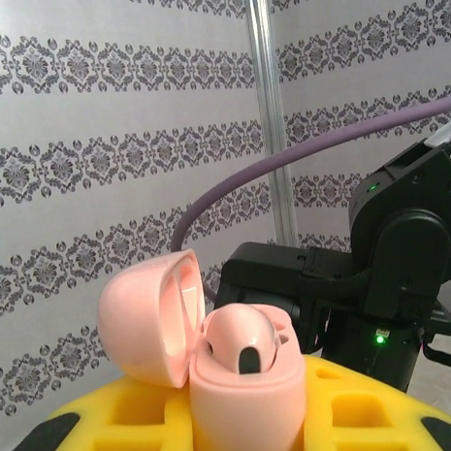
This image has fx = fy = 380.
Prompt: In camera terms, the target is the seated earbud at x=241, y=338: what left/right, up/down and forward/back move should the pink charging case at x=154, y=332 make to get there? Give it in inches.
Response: Right 0.6 inches, down 0.1 inches, forward 0.0 inches.

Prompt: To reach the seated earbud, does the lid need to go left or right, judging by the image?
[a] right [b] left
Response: [a] right

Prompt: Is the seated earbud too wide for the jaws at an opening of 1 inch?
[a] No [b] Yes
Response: [a] No

